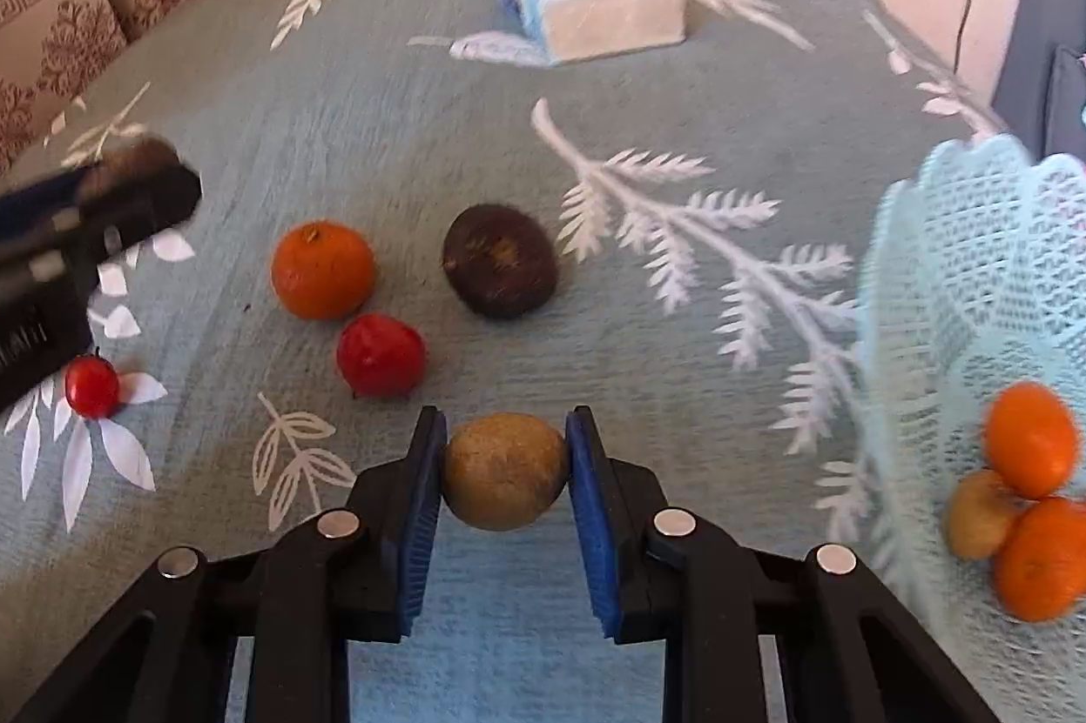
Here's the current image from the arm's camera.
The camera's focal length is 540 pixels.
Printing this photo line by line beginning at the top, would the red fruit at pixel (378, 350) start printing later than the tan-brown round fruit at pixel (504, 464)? no
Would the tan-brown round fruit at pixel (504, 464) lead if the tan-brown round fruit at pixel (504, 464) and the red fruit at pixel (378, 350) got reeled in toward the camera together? yes
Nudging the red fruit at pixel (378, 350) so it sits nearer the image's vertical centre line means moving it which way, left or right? right
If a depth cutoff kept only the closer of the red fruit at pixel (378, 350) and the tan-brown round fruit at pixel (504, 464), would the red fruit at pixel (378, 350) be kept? no
